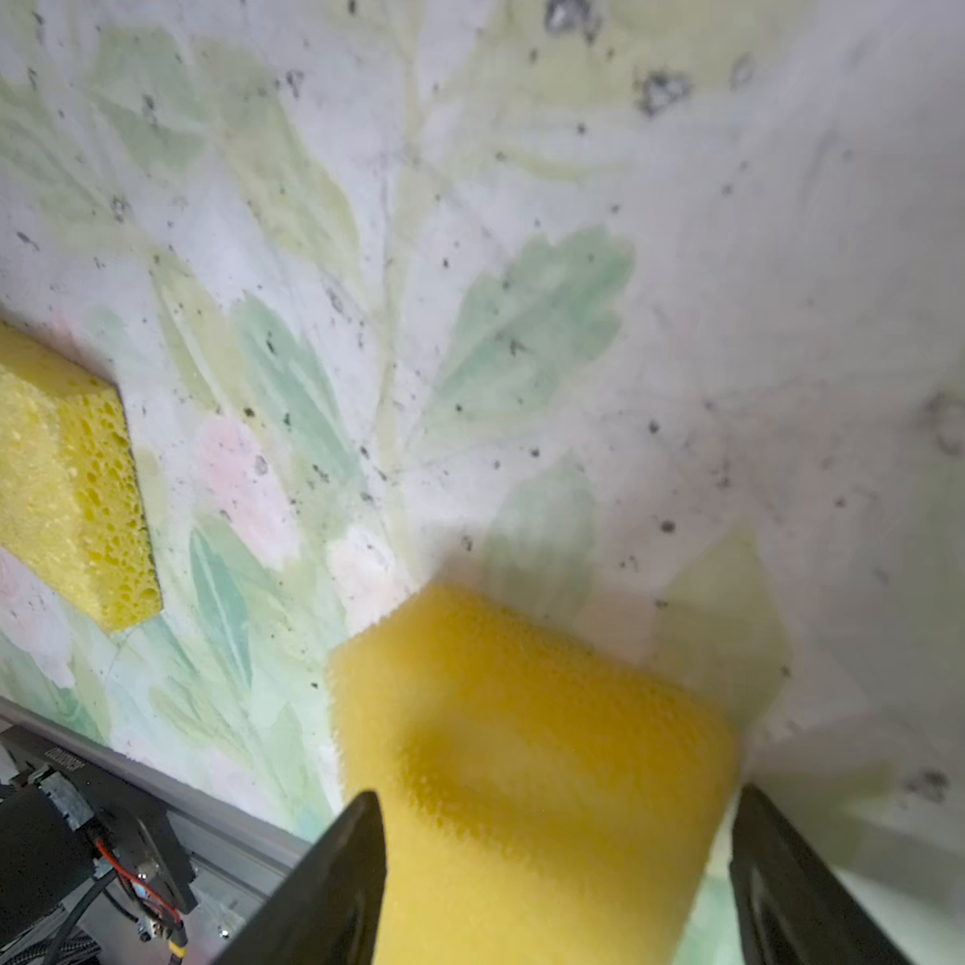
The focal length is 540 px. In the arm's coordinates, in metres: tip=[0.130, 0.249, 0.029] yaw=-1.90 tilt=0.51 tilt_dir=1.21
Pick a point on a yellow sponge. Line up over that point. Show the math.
Yellow sponge: pixel (18, 430)
Where the gripper would land: (551, 821)
Error right in the picture ≈ -0.175 m
Error up in the picture ≈ 0.039 m
Picture right, in the arm's axes = (cos(yaw), sin(yaw)) = (cos(-1.90), sin(-1.90)) = (-0.323, -0.946)
Picture up, in the arm's axes = (-sin(yaw), cos(yaw)) = (0.946, -0.323)
Move = error right * picture right + error up * picture up = -0.175 * (-0.323, -0.946) + 0.039 * (0.946, -0.323) = (0.093, 0.153) m
New position = tip + move = (0.130, 0.249) + (0.093, 0.153) = (0.223, 0.402) m
Length of the move = sqrt(0.093^2 + 0.153^2) = 0.179 m
Lined up already (within 0.02 m)? 0.179 >= 0.02, so no
